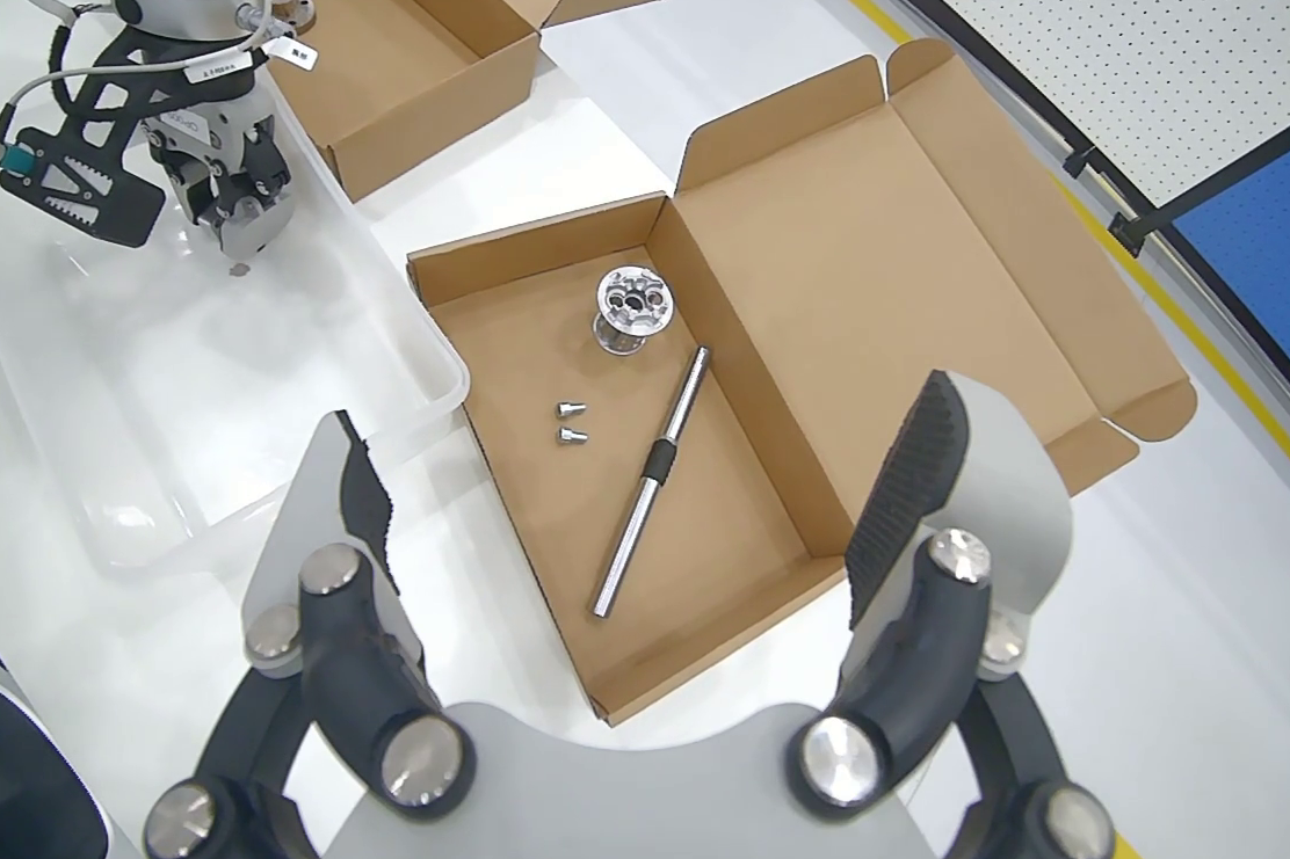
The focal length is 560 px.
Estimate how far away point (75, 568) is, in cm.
30.7
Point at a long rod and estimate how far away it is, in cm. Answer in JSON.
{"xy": [660, 458], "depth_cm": 41.1}
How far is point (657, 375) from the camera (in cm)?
45.3
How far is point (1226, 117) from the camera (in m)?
1.35
